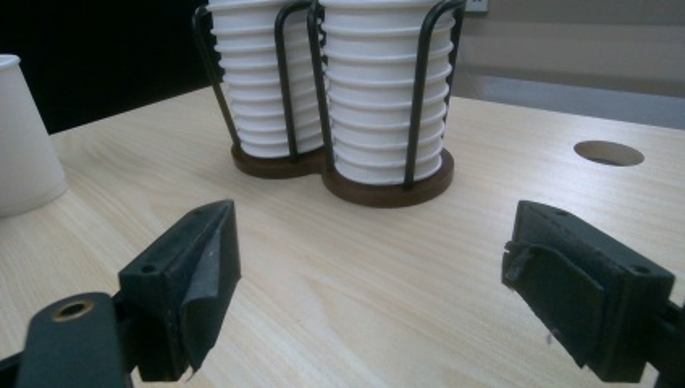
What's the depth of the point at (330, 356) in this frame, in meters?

0.157 meters

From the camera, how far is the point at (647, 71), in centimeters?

119.0 centimeters

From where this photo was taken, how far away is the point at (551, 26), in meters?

1.311 meters

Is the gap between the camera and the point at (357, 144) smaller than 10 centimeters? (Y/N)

N

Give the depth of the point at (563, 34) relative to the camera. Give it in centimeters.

129.8 centimeters

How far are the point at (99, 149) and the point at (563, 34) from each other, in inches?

60.0 inches

